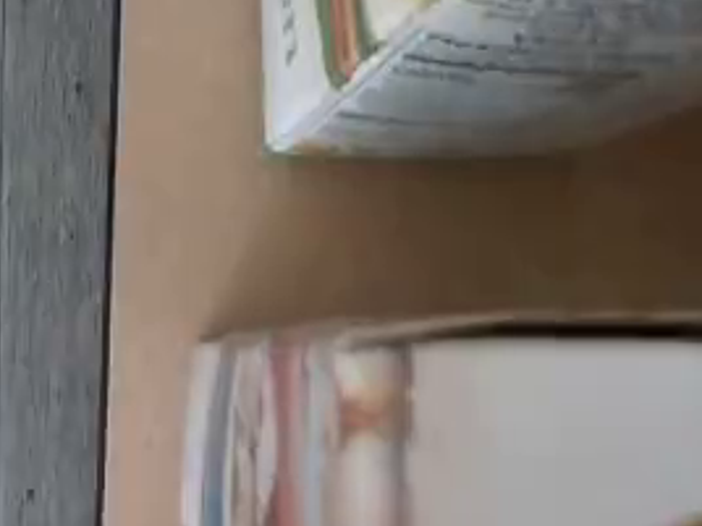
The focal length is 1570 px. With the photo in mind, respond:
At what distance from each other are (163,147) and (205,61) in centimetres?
1.9

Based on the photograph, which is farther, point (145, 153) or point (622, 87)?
point (145, 153)

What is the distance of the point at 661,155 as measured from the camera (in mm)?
323

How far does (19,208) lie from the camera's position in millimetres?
383

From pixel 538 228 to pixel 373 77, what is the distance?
0.104 metres

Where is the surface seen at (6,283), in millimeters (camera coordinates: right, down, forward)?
(-84, 5, 381)

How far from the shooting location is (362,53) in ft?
0.704

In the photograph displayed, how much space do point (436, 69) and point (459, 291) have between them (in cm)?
10.8

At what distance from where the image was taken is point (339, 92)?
239mm

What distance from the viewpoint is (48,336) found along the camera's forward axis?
38.2cm

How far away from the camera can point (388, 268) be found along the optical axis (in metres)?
0.314

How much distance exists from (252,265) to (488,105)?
0.084 m

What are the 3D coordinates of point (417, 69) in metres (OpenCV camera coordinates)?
(0.009, -0.026, 0.213)

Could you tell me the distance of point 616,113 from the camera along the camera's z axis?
0.254 meters

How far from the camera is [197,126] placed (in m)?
0.312

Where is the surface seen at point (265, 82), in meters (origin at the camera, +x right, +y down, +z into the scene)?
(-0.016, -0.035, 0.303)

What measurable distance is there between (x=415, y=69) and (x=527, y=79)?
17mm

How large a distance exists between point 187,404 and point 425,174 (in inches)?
2.60

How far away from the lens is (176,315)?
0.308m
